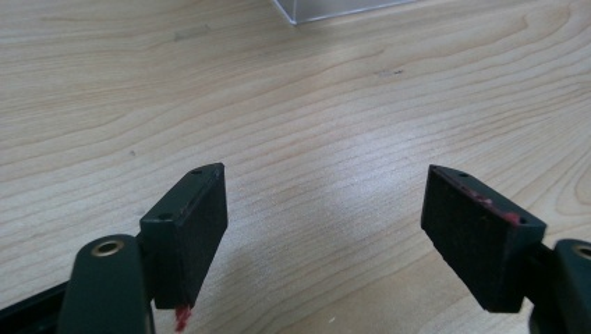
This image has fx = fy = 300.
Q1. the depth at point 151,248?
A1. Estimated at 2.7 inches.

